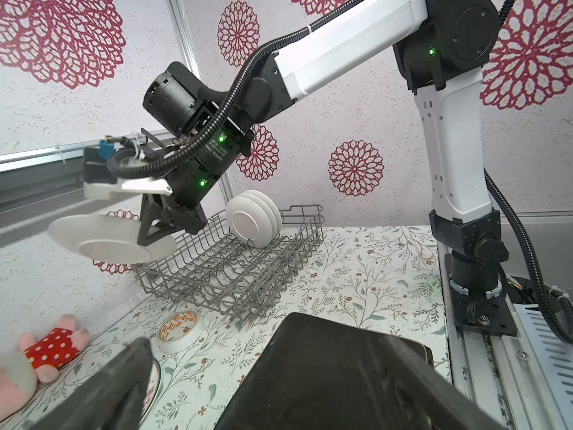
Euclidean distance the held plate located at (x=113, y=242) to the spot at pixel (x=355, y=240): 59.8 cm.
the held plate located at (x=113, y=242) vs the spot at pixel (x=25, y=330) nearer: The held plate located at (x=113, y=242).
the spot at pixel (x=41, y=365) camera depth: 44.6 cm.
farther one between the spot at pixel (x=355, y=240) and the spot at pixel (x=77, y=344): The spot at pixel (x=355, y=240).
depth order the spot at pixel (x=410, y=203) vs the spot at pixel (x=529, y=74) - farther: The spot at pixel (x=410, y=203).
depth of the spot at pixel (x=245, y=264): 71.6 cm.
